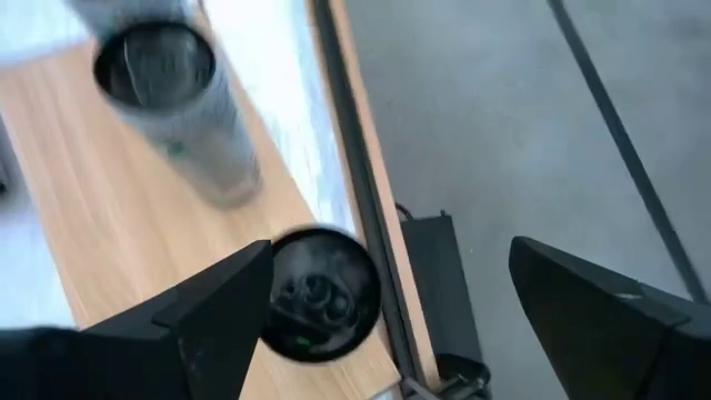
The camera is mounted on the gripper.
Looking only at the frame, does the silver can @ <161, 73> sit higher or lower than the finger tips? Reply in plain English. In the frame, the silver can @ <161, 73> appears higher than the finger tips.
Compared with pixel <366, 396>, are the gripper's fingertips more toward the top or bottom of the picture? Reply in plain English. The gripper's fingertips are closer to the top edge than pixel <366, 396>.
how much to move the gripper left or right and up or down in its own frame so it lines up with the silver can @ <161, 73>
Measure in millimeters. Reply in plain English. Aligning the claw with the silver can @ <161, 73> in the gripper frame takes 99 millimeters to the left and 52 millimeters up.
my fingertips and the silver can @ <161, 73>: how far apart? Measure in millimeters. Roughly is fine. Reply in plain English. The silver can @ <161, 73> lies roughly 137 millimeters from the fingertips.
